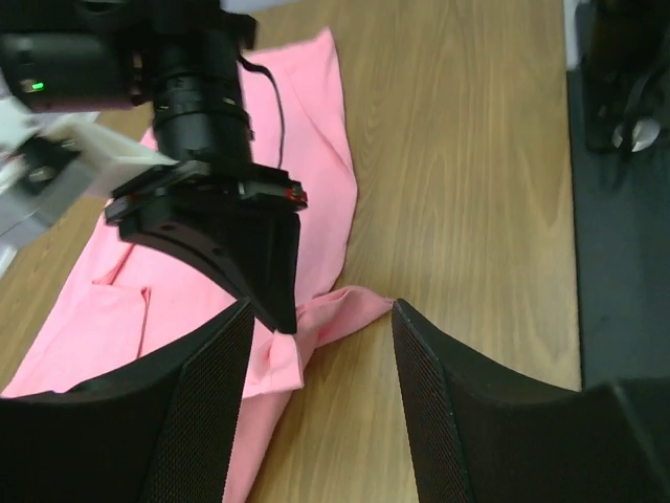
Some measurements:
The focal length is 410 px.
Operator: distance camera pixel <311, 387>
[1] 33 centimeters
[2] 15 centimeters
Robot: [1] 33 centimeters
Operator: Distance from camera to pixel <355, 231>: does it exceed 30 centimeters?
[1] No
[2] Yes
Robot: [2] Yes
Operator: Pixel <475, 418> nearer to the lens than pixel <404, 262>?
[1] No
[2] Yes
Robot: [2] Yes
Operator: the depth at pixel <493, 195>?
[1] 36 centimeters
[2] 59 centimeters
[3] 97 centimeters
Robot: [1] 36 centimeters
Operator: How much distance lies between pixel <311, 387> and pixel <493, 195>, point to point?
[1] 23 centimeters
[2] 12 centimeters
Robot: [1] 23 centimeters
